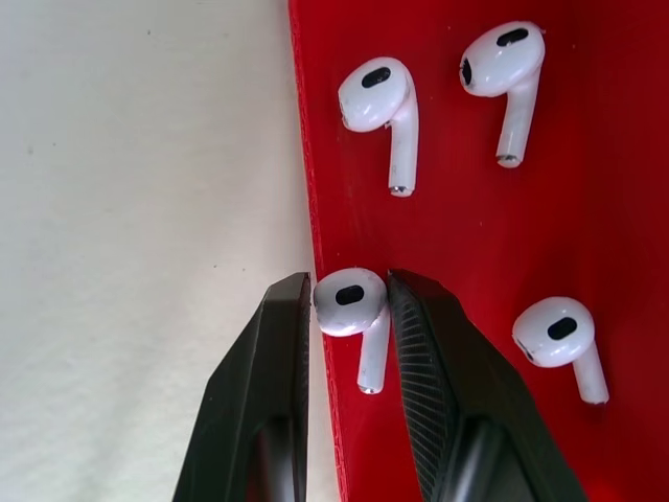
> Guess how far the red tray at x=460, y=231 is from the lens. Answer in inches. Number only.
4.2
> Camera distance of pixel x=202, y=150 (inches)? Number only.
4.5
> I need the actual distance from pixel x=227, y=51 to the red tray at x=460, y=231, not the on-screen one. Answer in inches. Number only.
3.2
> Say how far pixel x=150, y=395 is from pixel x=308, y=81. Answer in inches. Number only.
3.9
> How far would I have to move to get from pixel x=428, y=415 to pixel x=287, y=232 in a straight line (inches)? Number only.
2.5
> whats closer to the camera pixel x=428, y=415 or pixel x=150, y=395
pixel x=428, y=415
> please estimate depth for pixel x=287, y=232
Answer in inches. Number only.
4.5
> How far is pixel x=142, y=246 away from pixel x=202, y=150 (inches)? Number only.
1.3
